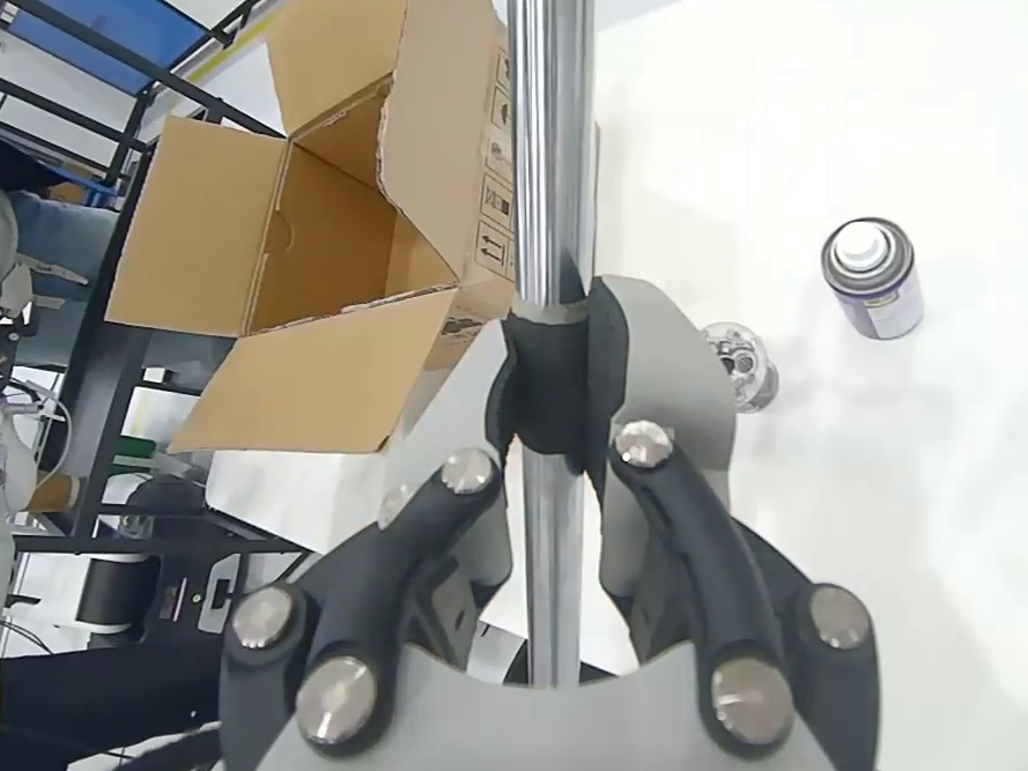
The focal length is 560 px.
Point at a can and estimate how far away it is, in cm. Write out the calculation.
Location: (872, 279)
Edges: (830, 287), (916, 272)
Span in the image = √((916 - 830)² + (287 - 272)²) = 87 px
Physical span ≈ 4.3 cm
Distance = focal length · physical span / span in the image = 560 · 4.3 / 87 = 27.7 cm
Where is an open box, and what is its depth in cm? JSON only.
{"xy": [334, 230], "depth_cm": 63.4}
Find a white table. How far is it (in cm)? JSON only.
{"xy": [890, 66], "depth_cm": 40.4}
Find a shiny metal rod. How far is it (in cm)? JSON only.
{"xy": [548, 29], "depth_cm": 9.9}
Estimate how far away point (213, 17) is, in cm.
325.7
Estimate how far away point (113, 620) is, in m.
1.588
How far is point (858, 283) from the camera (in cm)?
28.8
